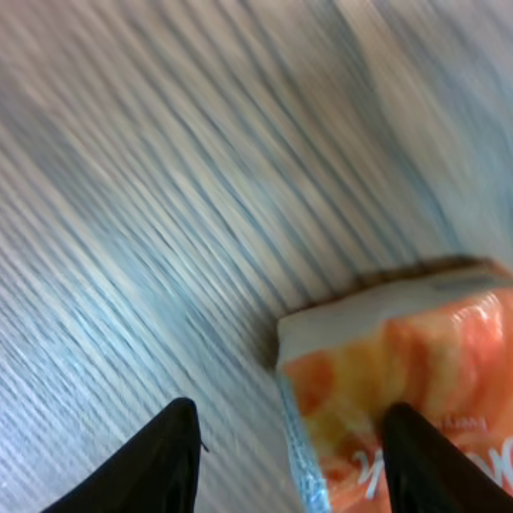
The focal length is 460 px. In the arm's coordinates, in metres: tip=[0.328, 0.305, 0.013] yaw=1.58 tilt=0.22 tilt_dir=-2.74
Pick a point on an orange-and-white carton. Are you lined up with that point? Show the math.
Orange-and-white carton: pixel (428, 385)
Going straight down, the gripper lands at: (294, 424)
Gap right in the picture ≈ 0.027 m
Gap up in the picture ≈ 0.010 m
Picture right, in the arm's axes = (cos(yaw), sin(yaw)) = (cos(1.58), sin(1.58)) = (-0.009, 1.000)
Picture up, in the arm's axes = (-sin(yaw), cos(yaw)) = (-1.000, -0.009)
Move = gap right × picture right + gap up × picture up = 0.027 × (-0.009, 1.000) + 0.010 × (-1.000, -0.009) = (-0.010, 0.027) m
Target = tip + move = (0.328, 0.305) + (-0.010, 0.027) = (0.318, 0.332) m
Distance to move = √((-0.010)² + 0.027²) = 0.029 m
Lined up (within 0.02 m)? 0.029 ≥ 0.02, so no
